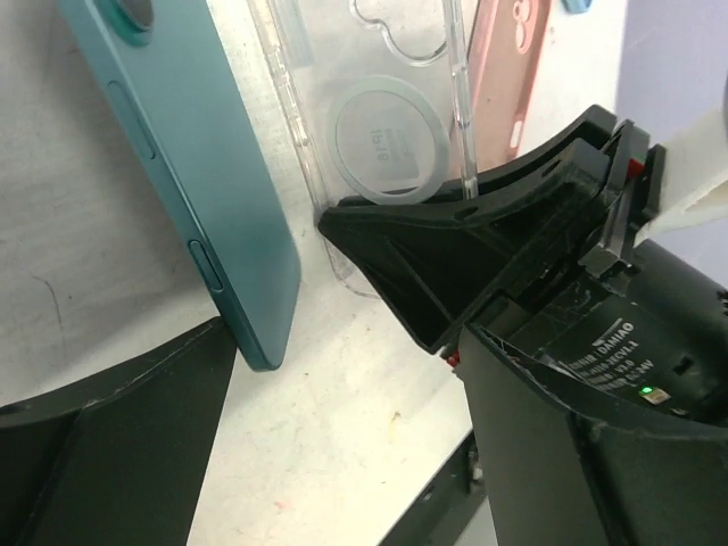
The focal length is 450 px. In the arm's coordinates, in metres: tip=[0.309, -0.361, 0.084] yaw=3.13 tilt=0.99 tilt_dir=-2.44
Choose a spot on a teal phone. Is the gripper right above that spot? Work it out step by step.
Teal phone: at (155, 56)
Spot straight below the gripper: (282, 305)
Offset right in the picture ≈ -0.041 m
Offset up in the picture ≈ 0.082 m
Picture right, in the arm's axes = (cos(yaw), sin(yaw)) = (cos(3.13), sin(3.13)) = (-1.000, 0.012)
Picture up, in the arm's axes = (-sin(yaw), cos(yaw)) = (-0.012, -1.000)
Move = offset right × picture right + offset up × picture up = -0.041 × (-1.000, 0.012) + 0.082 × (-0.012, -1.000) = (0.040, -0.082) m
New position = tip + move = (0.309, -0.361) + (0.040, -0.082) = (0.349, -0.443) m
Length of the move = √(0.040² + (-0.082)²) = 0.091 m
Lined up (within 0.02 m)? 0.091 ≥ 0.02, so no
